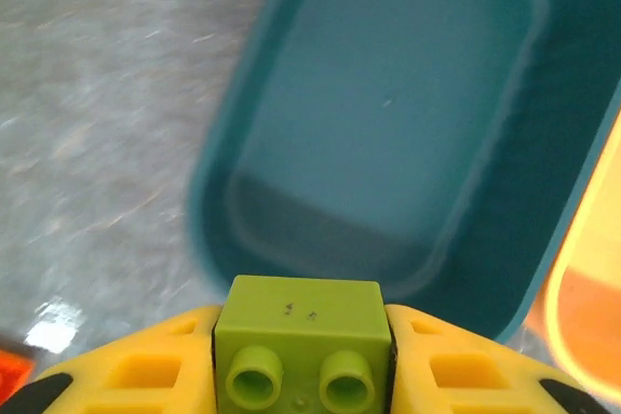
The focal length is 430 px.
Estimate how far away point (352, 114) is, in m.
0.24
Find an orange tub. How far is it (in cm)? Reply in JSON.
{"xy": [589, 311], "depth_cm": 27.1}
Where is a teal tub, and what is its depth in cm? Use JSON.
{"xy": [433, 77], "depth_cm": 24.5}
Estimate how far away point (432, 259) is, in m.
0.25
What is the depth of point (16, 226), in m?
0.22
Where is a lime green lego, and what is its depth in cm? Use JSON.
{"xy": [304, 345], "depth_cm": 7.5}
